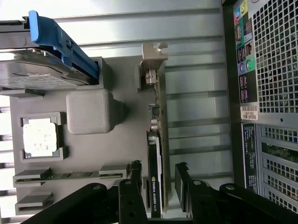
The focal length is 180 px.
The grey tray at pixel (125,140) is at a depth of 25.9 centimeters.
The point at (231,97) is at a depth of 24.8 centimeters.
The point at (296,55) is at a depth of 15.2 centimeters.
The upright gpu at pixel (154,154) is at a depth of 18.3 centimeters.
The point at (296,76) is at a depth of 15.4 centimeters.
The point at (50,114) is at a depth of 24.4 centimeters.
